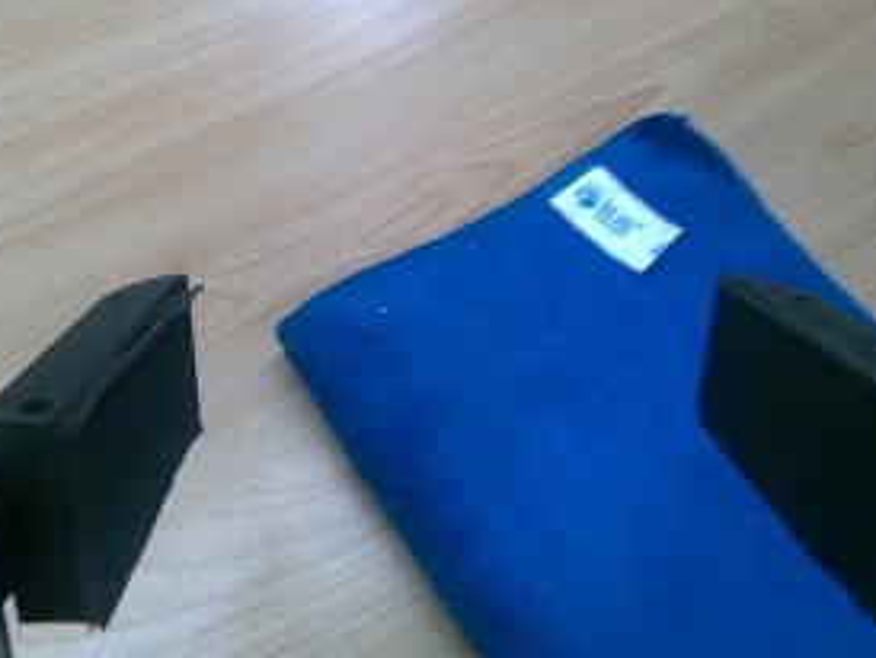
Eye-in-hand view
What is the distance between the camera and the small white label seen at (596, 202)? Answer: The distance between the lens and the small white label seen at (596, 202) is 21.6 cm.
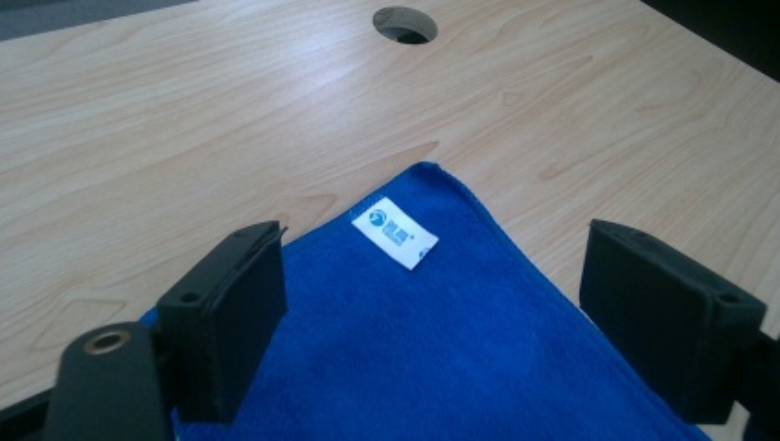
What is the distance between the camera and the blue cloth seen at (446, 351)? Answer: The distance between the lens and the blue cloth seen at (446, 351) is 16.3 cm.
